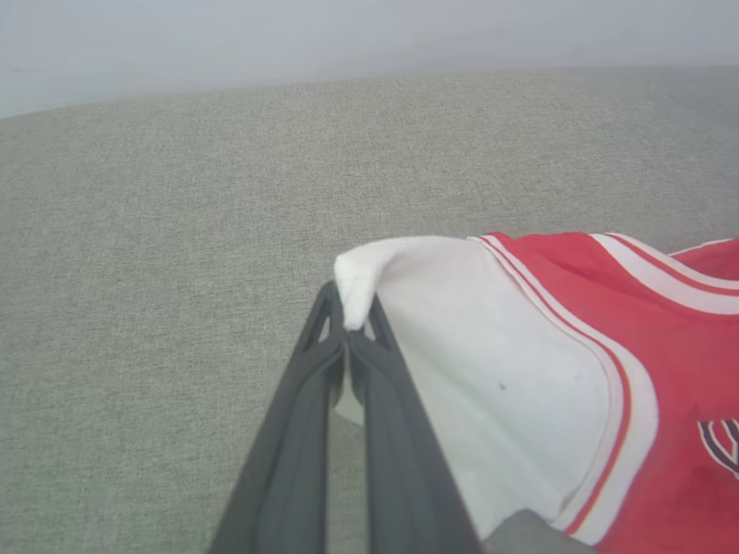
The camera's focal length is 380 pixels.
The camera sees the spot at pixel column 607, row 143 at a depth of 0.290 m.
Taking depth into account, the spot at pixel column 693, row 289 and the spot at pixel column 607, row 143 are 0.141 m apart.
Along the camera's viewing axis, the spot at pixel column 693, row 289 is 0.204 m out.
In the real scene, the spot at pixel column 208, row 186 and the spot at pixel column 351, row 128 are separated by 0.117 m, point to point.
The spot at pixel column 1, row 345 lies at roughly 0.198 m from the camera.
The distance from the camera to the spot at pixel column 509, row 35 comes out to 0.496 m.
